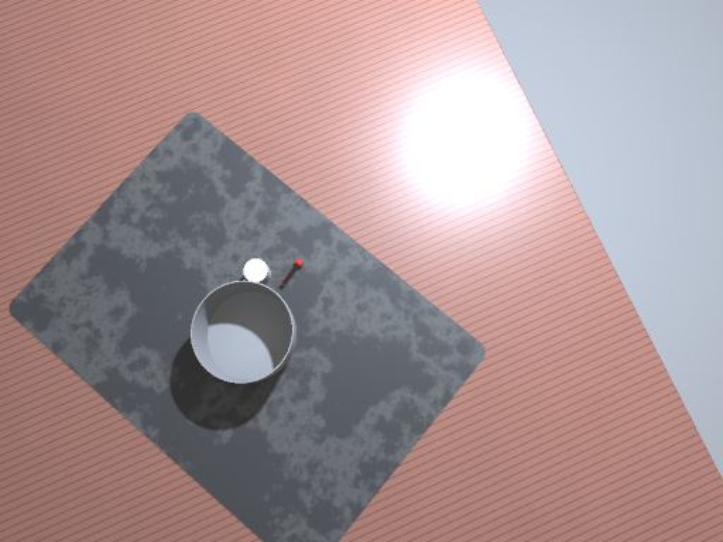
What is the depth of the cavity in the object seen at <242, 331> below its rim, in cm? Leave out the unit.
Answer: 6.4
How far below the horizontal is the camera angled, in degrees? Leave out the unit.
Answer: 80
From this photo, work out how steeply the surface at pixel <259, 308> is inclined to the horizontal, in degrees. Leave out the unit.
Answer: 0
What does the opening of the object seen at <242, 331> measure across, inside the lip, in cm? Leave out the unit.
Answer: 11.4
